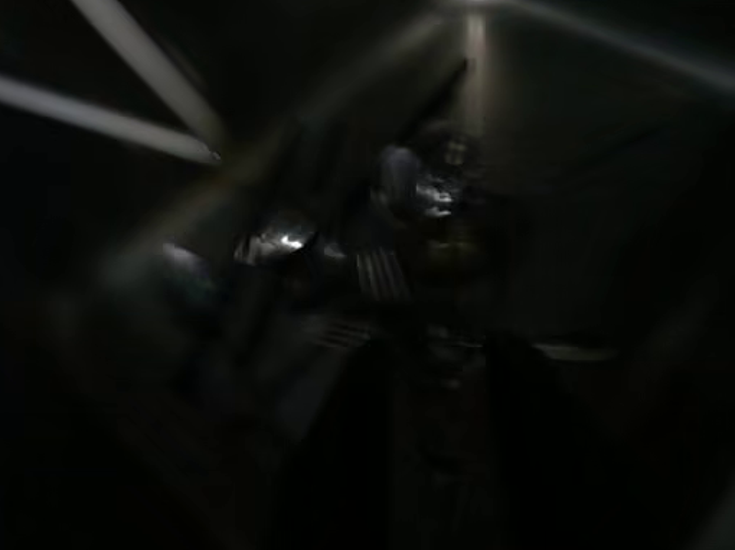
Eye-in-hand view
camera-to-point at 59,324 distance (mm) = 290
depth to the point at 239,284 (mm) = 278
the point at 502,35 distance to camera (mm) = 360
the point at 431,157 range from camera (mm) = 292
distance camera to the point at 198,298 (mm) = 279
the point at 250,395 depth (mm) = 248
